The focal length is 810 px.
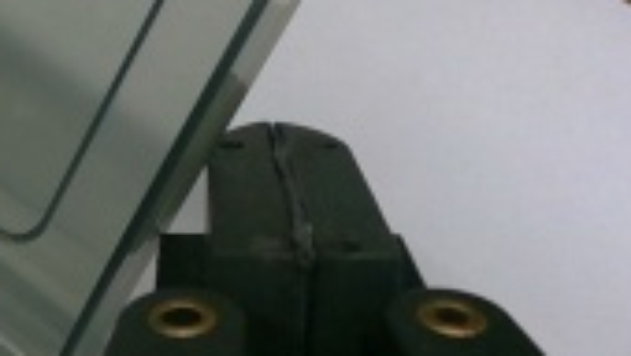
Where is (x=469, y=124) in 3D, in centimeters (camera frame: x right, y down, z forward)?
(3.0, -1.1, 16.8)

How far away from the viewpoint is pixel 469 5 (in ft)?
0.60

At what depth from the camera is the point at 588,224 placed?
16.3 cm

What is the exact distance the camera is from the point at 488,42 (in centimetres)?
17.9

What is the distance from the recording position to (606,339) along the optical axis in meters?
0.15

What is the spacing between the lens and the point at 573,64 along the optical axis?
180mm

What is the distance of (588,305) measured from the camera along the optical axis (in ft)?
0.51

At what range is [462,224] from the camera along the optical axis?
157 mm

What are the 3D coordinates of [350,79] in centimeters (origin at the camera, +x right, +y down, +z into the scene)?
(0.7, -2.0, 16.7)

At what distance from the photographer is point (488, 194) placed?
0.528ft

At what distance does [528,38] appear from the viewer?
0.596 ft
